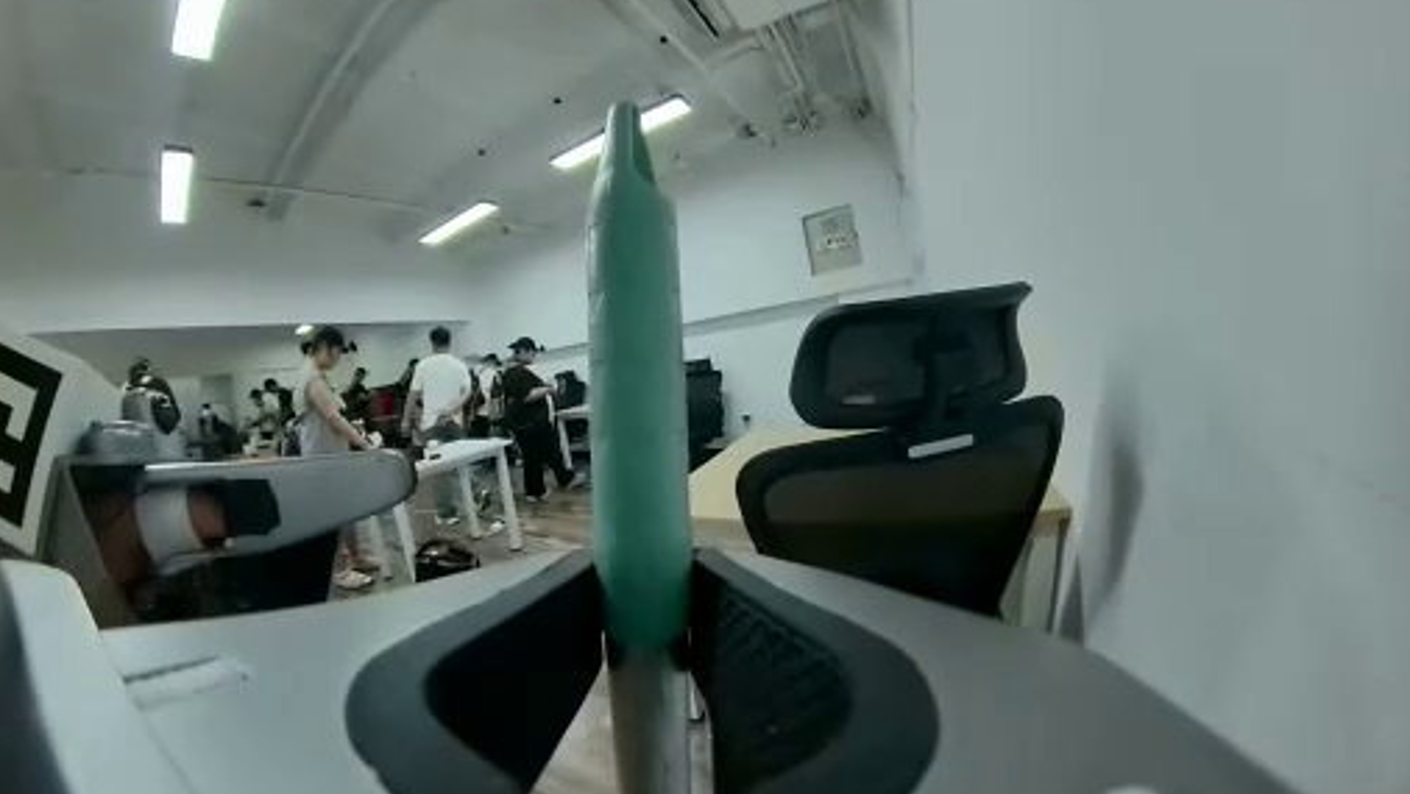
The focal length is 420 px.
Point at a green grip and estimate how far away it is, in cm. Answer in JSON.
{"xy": [633, 243], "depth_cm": 10.3}
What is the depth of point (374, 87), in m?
2.512
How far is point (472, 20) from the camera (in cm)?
220.0
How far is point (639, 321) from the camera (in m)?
0.101
